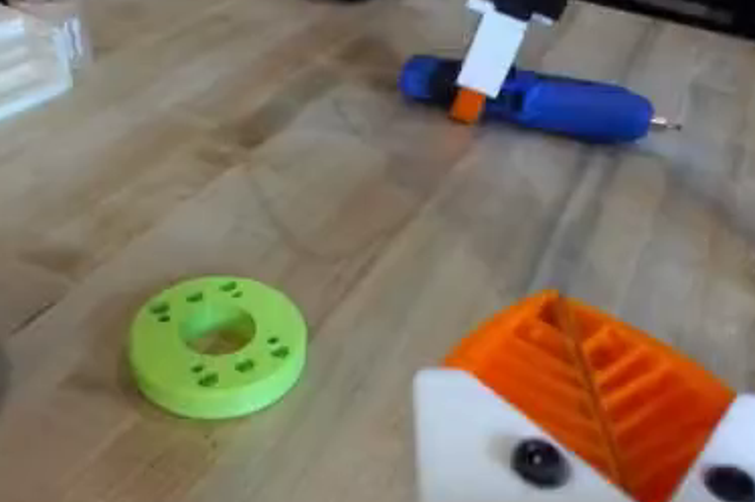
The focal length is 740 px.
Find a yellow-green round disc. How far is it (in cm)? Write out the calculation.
Position in the image: (221, 330)
Opposite edges: (128, 348), (306, 348)
Apparent span = 306 - 128 = 178 px
True span: about 8.6 cm
Distance = focal length * true span / apparent span = 740 * 8.6 / 178 = 35.8 cm
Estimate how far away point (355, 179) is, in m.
0.530
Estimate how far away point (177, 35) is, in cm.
70.1
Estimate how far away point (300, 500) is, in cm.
32.0
